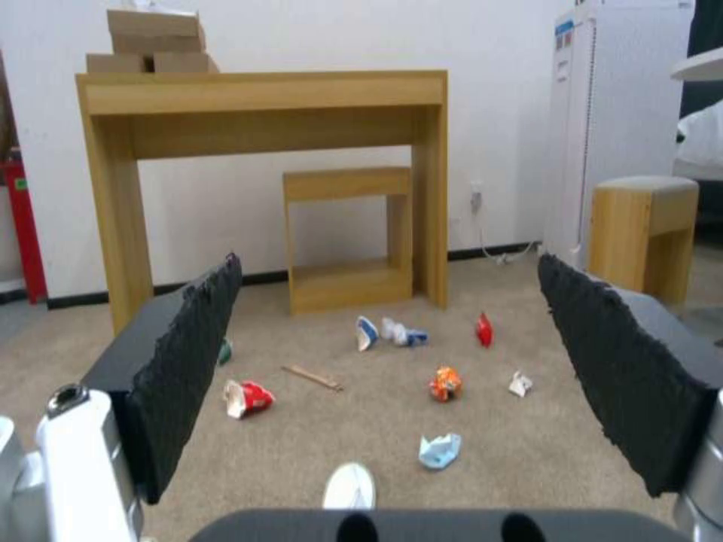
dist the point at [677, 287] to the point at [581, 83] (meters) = 0.82
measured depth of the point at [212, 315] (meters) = 0.08
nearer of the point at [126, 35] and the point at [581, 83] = point at [126, 35]
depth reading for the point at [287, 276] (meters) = 2.10
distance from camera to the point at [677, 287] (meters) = 1.58
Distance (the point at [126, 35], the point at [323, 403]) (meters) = 1.19
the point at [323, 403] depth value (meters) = 1.08
